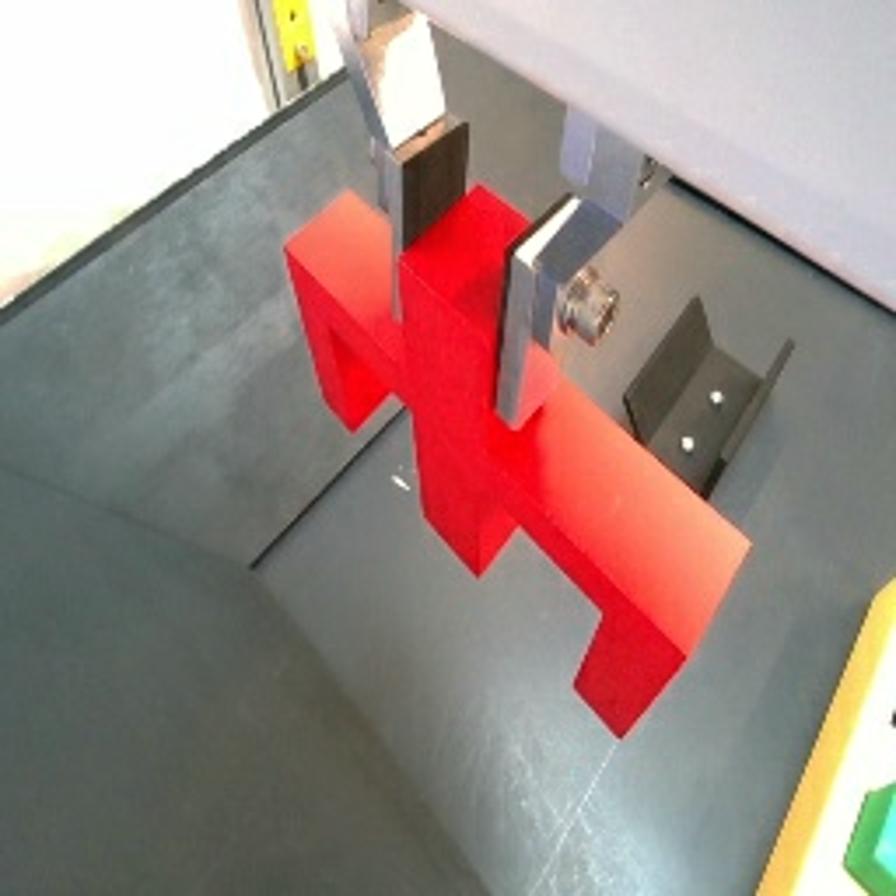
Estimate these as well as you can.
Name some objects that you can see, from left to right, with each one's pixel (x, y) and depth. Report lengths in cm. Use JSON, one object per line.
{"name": "black metal bracket", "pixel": [691, 404], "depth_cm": 47.0}
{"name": "yellow and white board", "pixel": [855, 750], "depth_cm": 29.9}

